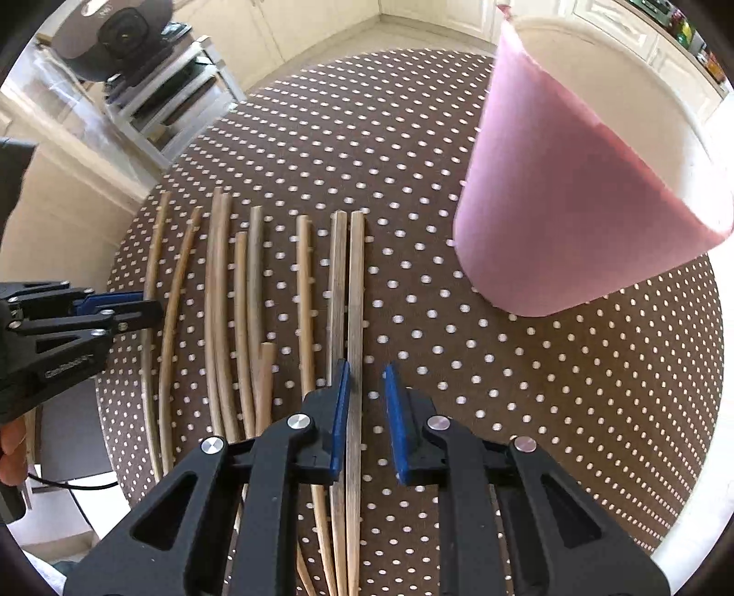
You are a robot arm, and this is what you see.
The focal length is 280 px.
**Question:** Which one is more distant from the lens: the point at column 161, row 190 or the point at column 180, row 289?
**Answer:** The point at column 161, row 190

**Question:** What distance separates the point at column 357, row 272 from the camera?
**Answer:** 13.9 cm

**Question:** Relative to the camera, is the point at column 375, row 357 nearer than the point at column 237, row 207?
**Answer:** Yes

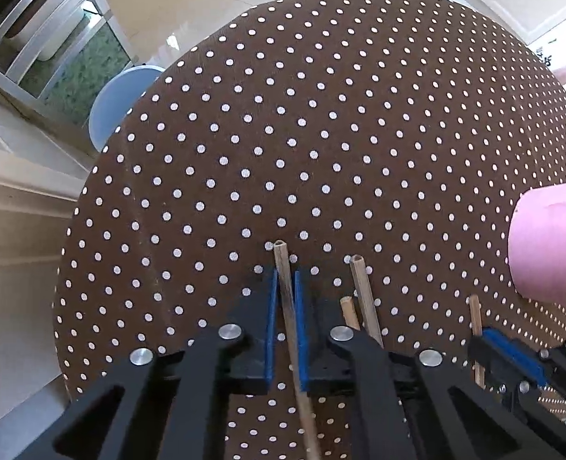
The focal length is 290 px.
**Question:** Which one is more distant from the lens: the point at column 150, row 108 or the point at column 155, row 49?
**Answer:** The point at column 155, row 49

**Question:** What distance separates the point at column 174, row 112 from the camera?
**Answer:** 12.3 cm

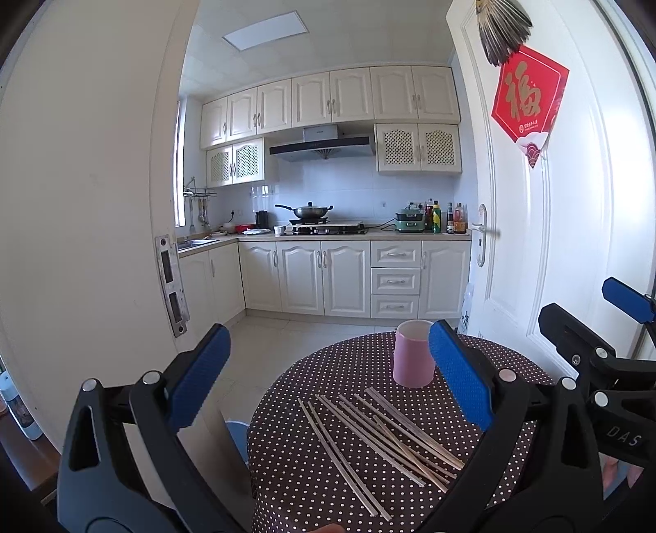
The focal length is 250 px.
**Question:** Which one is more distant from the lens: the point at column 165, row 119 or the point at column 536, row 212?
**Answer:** The point at column 536, row 212

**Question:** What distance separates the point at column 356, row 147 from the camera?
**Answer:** 200.1 cm

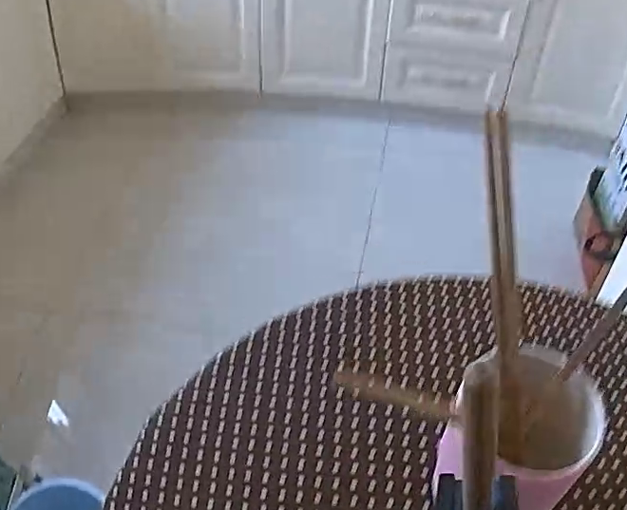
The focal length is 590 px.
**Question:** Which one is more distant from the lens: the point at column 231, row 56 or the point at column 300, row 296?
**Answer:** The point at column 231, row 56

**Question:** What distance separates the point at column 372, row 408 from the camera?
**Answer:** 40.4 cm

